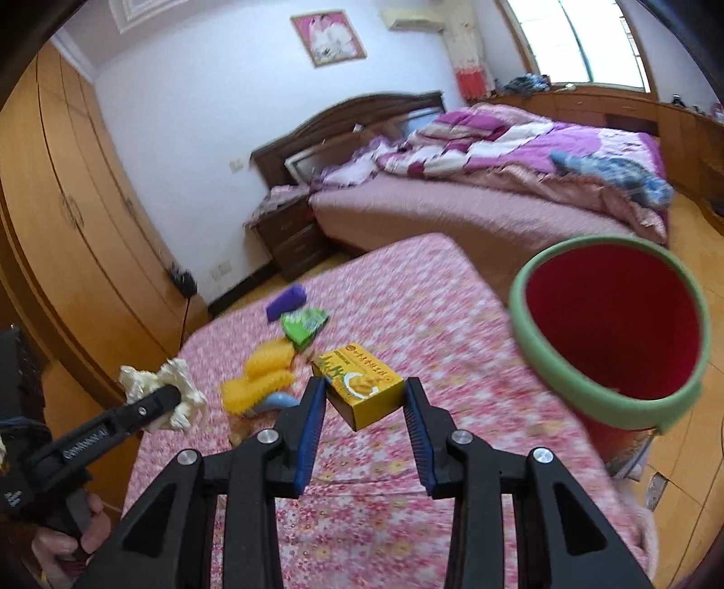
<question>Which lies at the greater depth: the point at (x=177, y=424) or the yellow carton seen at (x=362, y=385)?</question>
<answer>The point at (x=177, y=424)</answer>
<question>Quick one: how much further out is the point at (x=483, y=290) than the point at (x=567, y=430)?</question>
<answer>Approximately 16.1 cm</answer>
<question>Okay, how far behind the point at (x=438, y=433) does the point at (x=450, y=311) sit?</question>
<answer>Approximately 21.8 cm</answer>
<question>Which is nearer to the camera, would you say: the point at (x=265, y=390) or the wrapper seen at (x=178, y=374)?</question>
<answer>The wrapper seen at (x=178, y=374)</answer>
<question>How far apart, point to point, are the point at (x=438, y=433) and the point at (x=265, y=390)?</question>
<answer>Approximately 22.9 cm</answer>
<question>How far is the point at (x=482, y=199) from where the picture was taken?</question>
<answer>Approximately 78.1 cm</answer>
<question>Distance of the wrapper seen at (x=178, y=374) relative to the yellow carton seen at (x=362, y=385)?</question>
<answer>Approximately 14.6 cm</answer>
